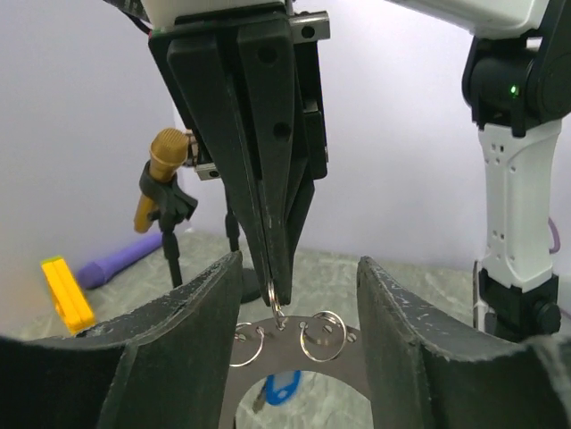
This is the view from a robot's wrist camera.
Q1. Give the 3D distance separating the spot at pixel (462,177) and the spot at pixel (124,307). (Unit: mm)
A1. 672 millimeters

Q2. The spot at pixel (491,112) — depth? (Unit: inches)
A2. 14.5 inches

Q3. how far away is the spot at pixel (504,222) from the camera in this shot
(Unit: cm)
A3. 39.9 centimeters

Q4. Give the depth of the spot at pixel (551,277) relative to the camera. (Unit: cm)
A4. 42.2 centimeters

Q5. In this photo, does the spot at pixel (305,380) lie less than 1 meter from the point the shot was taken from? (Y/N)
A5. Y

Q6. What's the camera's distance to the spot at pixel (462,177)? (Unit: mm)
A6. 716 millimeters

